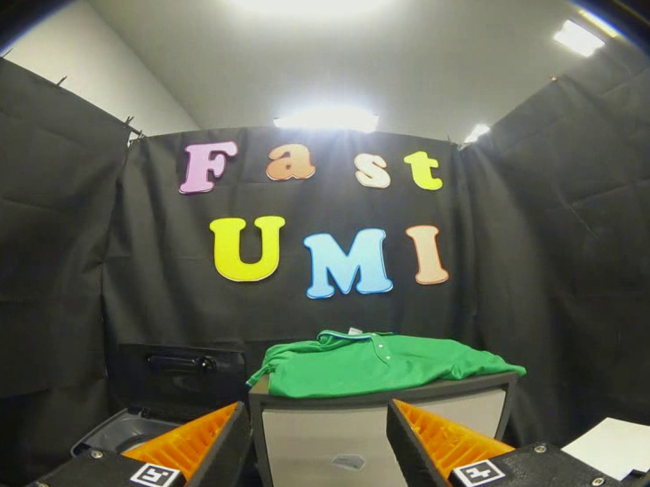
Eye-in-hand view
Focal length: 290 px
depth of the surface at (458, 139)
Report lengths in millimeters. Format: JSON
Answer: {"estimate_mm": 1476}
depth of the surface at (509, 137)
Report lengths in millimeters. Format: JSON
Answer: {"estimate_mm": 1009}
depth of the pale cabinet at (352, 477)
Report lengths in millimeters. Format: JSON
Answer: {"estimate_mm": 286}
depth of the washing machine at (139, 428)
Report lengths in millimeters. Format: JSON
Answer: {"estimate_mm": 471}
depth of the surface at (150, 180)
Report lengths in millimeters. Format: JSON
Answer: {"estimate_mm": 1201}
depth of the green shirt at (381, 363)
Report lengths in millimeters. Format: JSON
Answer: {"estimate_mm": 411}
